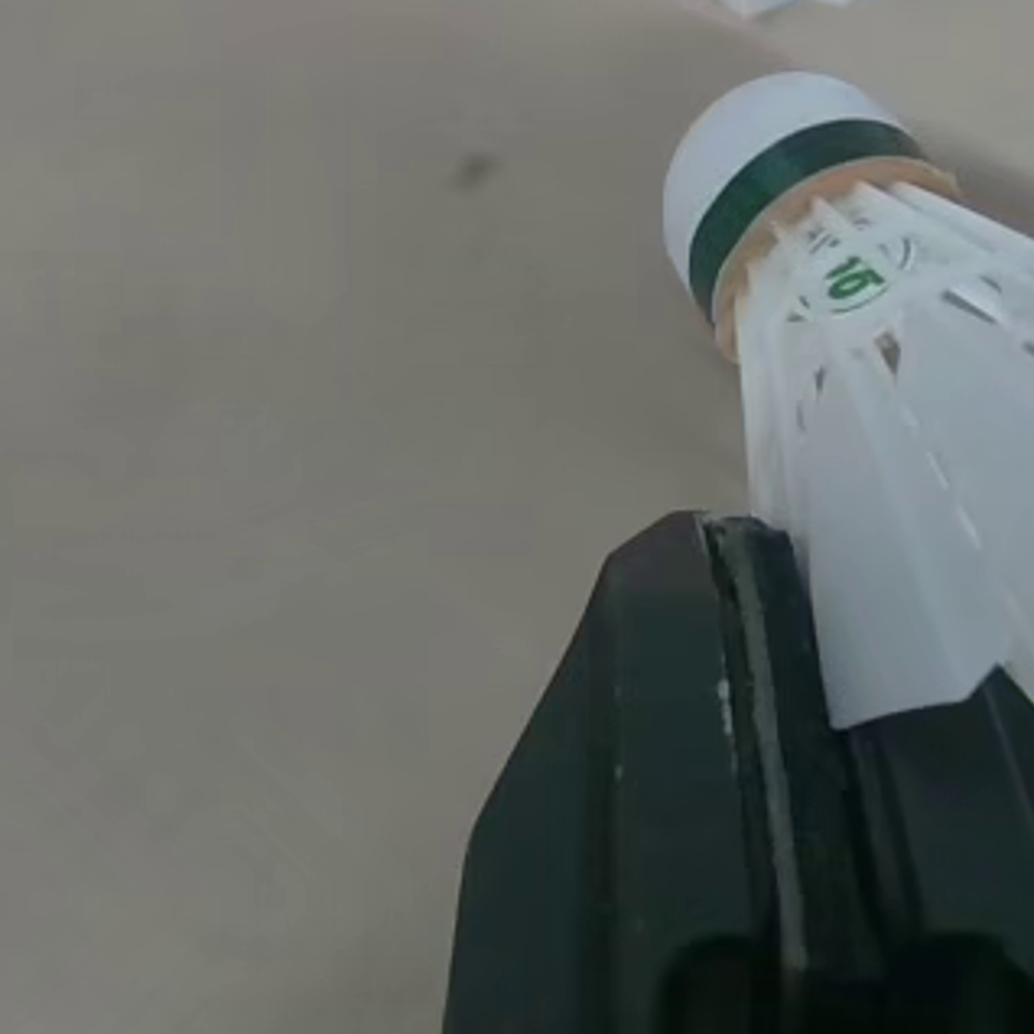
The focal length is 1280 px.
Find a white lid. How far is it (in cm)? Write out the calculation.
Position in the image: (762, 115)
Opposite edges: (666, 239), (843, 85)
Size in pixels = √((843 − 666)² + (239 − 85)²) = 235 px
Real size ≈ 2.2 cm
Distance from the camera = focal length × real size ÷ size in pixels = 1280 × 2.2 ÷ 235 = 12.0 cm
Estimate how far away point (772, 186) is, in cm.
11.2
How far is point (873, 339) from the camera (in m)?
0.103
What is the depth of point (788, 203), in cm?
11.2
